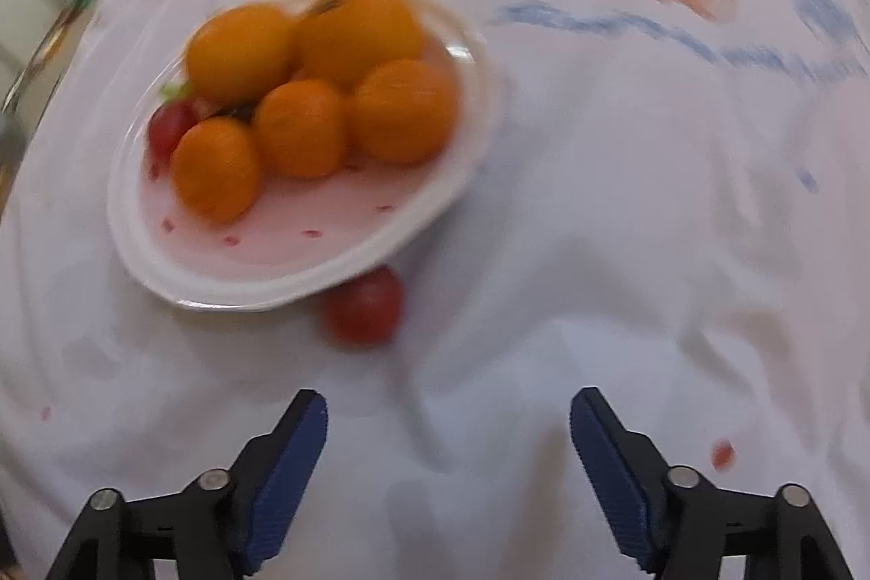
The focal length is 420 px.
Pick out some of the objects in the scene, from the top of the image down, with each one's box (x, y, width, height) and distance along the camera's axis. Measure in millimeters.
- orange fruit: [185, 3, 111, 103]; 155 mm
- orange fruit: [350, 59, 107, 106]; 146 mm
- orange fruit: [252, 80, 97, 99]; 150 mm
- red tomato: [147, 99, 52, 63]; 164 mm
- orange fruit: [171, 118, 90, 106]; 146 mm
- red tomato: [319, 266, 84, 80]; 142 mm

